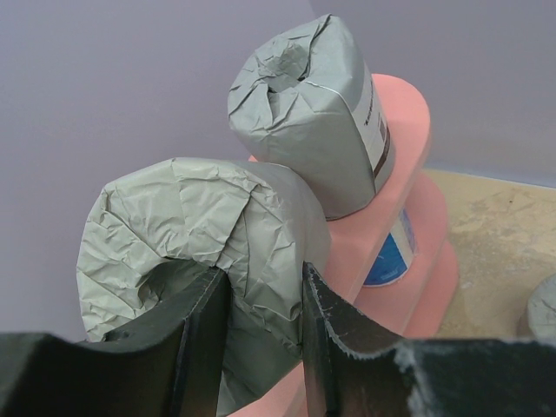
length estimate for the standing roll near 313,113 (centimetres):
14.5
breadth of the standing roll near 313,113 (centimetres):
10.0
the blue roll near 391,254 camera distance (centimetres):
35.6
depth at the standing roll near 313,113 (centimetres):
20.0
